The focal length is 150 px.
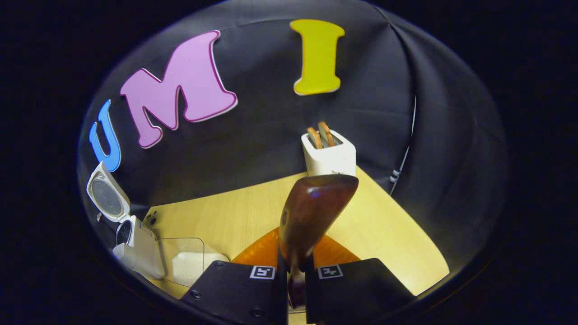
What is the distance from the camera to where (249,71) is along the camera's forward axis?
0.272 metres

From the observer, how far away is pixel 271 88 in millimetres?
326

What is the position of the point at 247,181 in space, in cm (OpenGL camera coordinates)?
(-16.0, -6.1, -53.1)

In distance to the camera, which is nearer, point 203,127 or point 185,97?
point 185,97

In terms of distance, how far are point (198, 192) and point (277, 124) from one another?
434mm

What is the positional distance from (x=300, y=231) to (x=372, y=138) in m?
0.530

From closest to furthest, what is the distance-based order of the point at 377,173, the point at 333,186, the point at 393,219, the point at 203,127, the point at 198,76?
the point at 333,186
the point at 198,76
the point at 393,219
the point at 203,127
the point at 377,173

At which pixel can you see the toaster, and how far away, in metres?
(328, 155), 0.335 metres

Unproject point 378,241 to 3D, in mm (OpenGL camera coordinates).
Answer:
(202, -194, -245)

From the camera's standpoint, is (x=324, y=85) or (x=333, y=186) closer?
(x=333, y=186)

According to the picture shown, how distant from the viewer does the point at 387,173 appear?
0.555 metres

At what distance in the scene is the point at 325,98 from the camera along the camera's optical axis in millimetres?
392

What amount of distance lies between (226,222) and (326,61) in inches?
24.86

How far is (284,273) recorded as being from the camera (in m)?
0.066

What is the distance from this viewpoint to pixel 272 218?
0.395m

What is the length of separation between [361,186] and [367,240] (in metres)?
0.206

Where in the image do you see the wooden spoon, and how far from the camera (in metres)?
[316,207], 0.061 metres

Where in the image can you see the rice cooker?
(133, 241)

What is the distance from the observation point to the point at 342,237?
28.7 centimetres

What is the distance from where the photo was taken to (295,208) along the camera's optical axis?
65mm

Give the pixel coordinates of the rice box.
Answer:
(189, 264)
